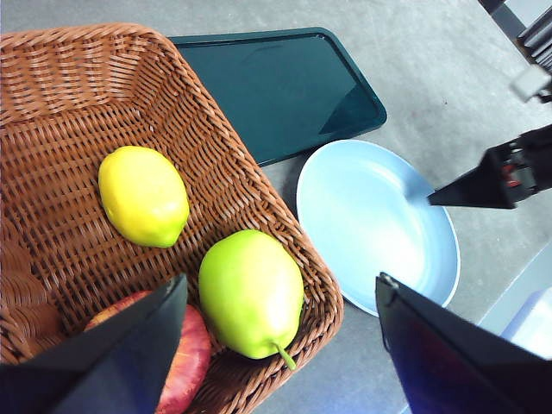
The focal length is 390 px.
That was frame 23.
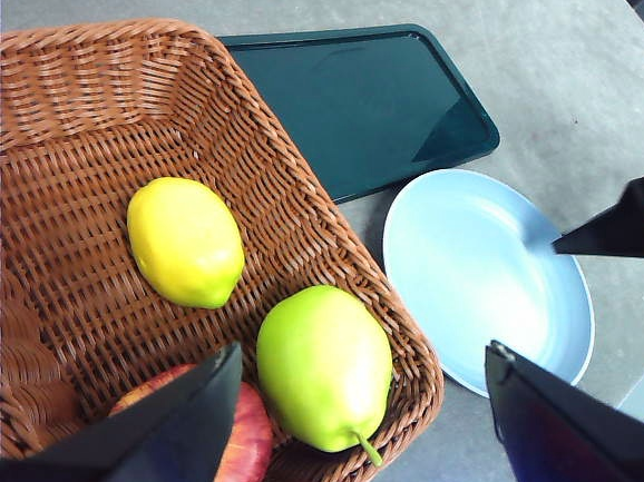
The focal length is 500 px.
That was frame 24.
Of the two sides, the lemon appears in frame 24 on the left.
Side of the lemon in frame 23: left.
